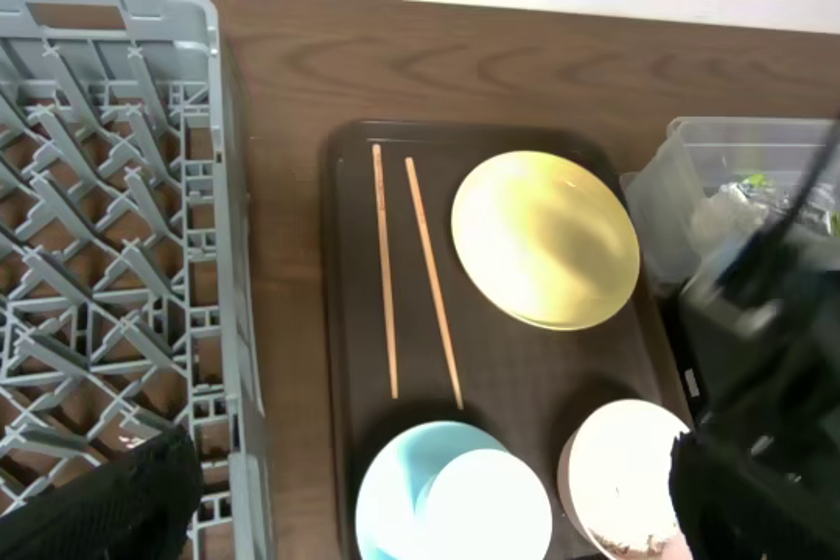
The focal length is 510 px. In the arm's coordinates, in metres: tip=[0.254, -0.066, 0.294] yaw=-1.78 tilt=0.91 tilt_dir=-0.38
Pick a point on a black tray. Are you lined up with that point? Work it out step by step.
Black tray: at (540, 375)
Spot straight below the gripper: (335, 500)
Error right in the image ≈ 0.163 m
Error up in the image ≈ 0.100 m
Image right, in the arm's axes = (cos(yaw), sin(yaw)) = (cos(-1.78), sin(-1.78)) = (-0.208, -0.978)
Image up, in the arm's axes = (-sin(yaw), cos(yaw)) = (0.978, -0.208)
Move = error right * image right + error up * image up = 0.163 * (-0.208, -0.978) + 0.100 * (0.978, -0.208) = (0.064, -0.180) m
New position = tip + move = (0.254, -0.066) + (0.064, -0.180) = (0.318, -0.246) m
Length of the move = sqrt(0.064^2 + (-0.180)^2) = 0.191 m
Lined up (within 0.02 m)? 0.191 >= 0.02, so no
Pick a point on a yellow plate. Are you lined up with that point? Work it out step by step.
Yellow plate: at (543, 232)
Spot straight below the gripper: (335, 500)
Error right in the image ≈ 0.176 m
Error up in the image ≈ 0.239 m
Image right, in the arm's axes = (cos(yaw), sin(yaw)) = (cos(-1.78), sin(-1.78)) = (-0.208, -0.978)
Image up, in the arm's axes = (-sin(yaw), cos(yaw)) = (0.978, -0.208)
Move = error right * image right + error up * image up = 0.176 * (-0.208, -0.978) + 0.239 * (0.978, -0.208) = (0.197, -0.222) m
New position = tip + move = (0.254, -0.066) + (0.197, -0.222) = (0.451, -0.288) m
Length of the move = sqrt(0.197^2 + (-0.222)^2) = 0.297 m
Lined up (within 0.02 m)? 0.297 >= 0.02, so no
